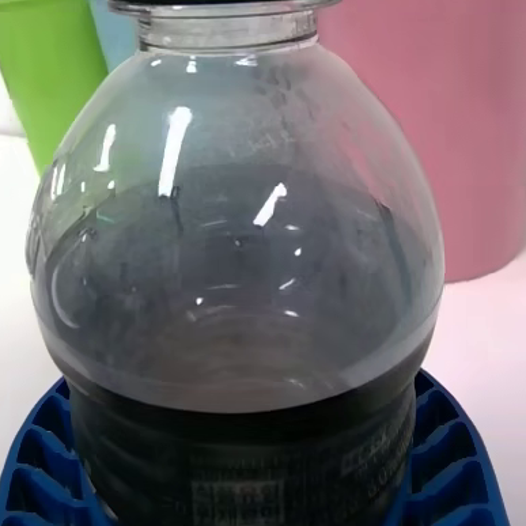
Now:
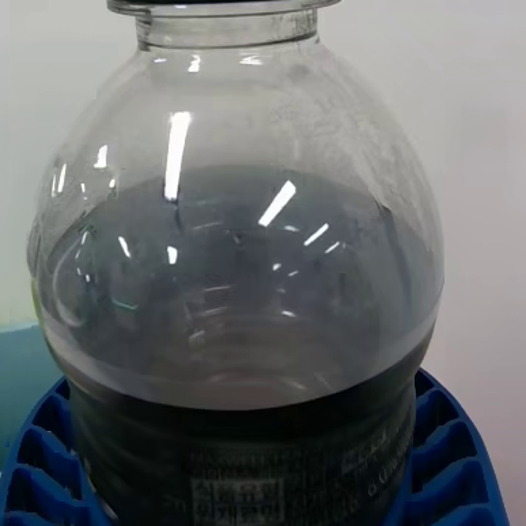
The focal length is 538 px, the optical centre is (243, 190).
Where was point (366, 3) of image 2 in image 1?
out of view
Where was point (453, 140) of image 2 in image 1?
out of view
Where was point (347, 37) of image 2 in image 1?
out of view
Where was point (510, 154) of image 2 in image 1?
out of view
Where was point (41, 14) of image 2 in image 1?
out of view
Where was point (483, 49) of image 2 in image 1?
out of view
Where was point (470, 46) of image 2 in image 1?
out of view
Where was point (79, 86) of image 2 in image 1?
out of view
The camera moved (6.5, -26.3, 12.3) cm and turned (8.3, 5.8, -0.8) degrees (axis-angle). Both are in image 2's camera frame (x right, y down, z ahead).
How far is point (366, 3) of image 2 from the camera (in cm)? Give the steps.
In image 1: out of view, so can't triangulate
Depth by eye ≈ 27.1 cm
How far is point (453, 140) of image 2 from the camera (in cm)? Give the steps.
In image 1: out of view, so can't triangulate
Depth by eye ≈ 28.0 cm
